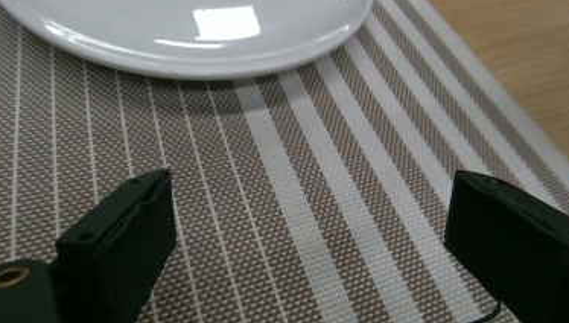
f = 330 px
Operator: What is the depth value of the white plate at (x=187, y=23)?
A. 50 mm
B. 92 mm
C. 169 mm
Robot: C
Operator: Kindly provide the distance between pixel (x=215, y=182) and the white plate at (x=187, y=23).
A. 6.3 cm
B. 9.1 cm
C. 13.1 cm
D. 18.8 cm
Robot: B
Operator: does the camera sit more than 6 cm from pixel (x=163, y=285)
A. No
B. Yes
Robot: B
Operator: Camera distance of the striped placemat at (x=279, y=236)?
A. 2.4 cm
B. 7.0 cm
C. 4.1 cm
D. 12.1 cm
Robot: D
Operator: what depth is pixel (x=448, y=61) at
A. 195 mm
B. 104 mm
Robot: A
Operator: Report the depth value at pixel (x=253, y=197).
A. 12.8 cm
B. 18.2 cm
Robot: A
